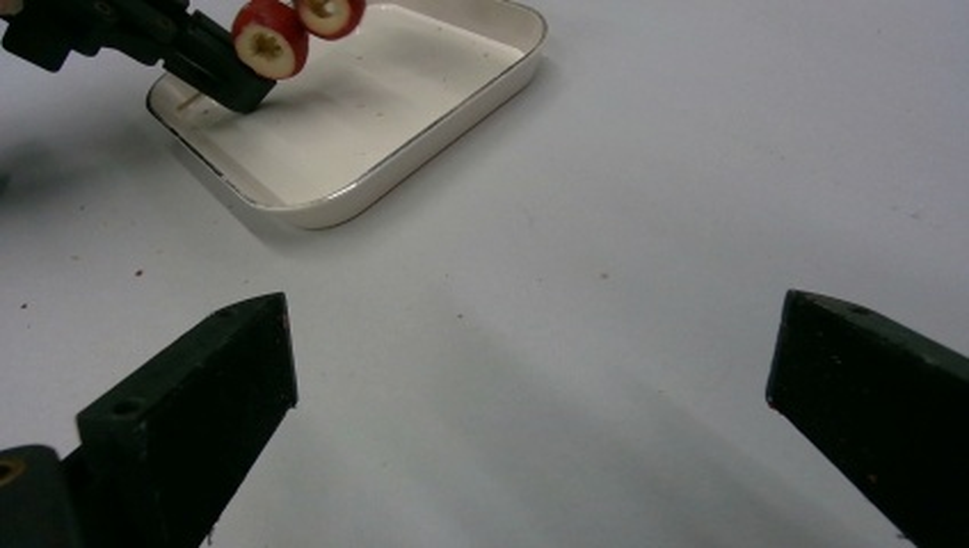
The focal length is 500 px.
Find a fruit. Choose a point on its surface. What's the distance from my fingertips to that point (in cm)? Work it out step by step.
Where the fingertips would meet: at (523, 302), depth: about 11.2 cm
Fruit: at (270, 39), depth: about 20.4 cm
Ahead = object depth - fingertip depth = 20.4 - 11.2 = 9.2 cm
Right of the fingertips: about -9.7 cm
Down from the fingertips: about -10.3 cm
Total distance = sqrt(ahead^2 + right^2 + down^2) = sqrt(9.2^2 + (-9.7)^2 + (-10.3)^2) = 16.9 cm
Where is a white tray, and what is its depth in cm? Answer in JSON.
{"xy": [394, 87], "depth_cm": 23.1}
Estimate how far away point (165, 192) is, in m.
0.21
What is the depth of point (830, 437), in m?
0.08
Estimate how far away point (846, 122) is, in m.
0.18
